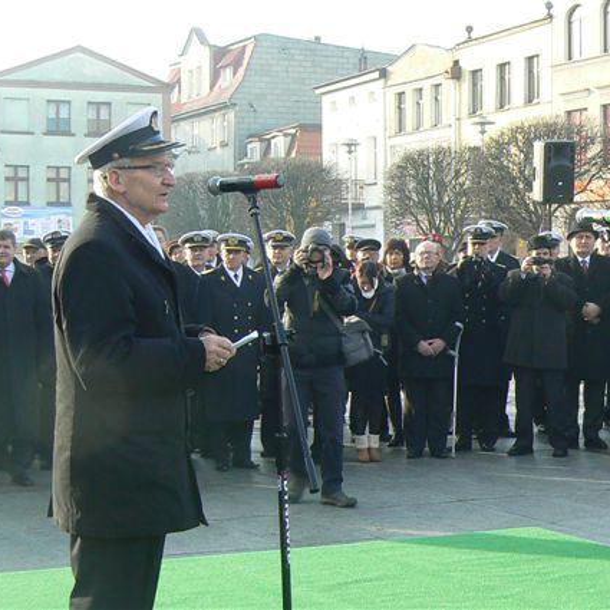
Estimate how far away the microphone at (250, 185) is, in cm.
541.0
